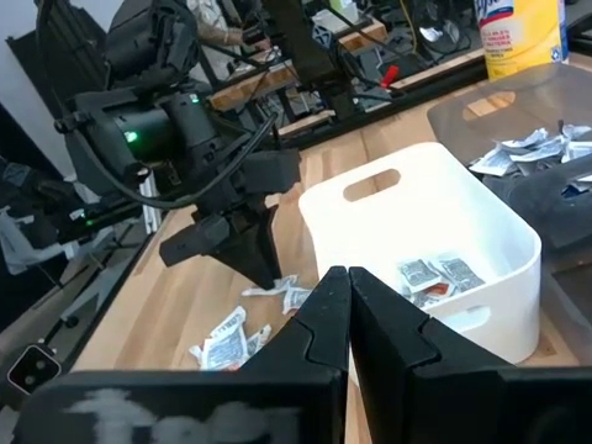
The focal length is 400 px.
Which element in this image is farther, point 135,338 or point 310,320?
point 135,338

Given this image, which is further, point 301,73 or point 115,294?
point 301,73

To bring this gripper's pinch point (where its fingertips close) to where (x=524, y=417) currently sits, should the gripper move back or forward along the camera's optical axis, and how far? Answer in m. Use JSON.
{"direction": "back", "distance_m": 0.074}

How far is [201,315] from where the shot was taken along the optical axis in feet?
1.414

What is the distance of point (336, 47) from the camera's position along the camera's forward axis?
2.072ft

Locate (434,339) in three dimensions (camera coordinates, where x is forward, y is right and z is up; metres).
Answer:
(0.066, 0.023, -0.020)

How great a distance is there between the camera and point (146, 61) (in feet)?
1.113

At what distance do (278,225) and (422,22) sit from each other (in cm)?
354.6

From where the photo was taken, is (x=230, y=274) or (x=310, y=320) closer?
(x=310, y=320)

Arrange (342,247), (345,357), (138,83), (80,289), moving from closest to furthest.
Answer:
(345,357) → (138,83) → (342,247) → (80,289)

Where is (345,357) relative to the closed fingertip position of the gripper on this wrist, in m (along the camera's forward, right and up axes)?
(-0.046, -0.009, -0.003)

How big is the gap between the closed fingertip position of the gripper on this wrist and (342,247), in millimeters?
288

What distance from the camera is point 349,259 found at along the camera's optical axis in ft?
1.295

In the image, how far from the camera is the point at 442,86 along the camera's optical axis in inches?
26.03

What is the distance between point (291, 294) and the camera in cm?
38.7

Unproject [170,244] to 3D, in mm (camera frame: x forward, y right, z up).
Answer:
(328, -100, -18)

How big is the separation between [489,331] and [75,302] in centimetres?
276.0

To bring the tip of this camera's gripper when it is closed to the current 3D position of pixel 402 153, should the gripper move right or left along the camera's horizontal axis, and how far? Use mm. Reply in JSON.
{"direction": "right", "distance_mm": 82}

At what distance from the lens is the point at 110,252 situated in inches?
115.28

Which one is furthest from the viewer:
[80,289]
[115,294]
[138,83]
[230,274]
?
[80,289]

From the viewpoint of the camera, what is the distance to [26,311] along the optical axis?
2.746 m

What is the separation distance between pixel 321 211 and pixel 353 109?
379mm

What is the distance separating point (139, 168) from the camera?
315 mm

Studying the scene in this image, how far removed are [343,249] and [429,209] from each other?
93 millimetres

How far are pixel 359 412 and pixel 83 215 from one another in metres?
0.766

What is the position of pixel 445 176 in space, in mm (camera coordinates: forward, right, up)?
(348, 133, 40)

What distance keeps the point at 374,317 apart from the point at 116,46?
0.355 m
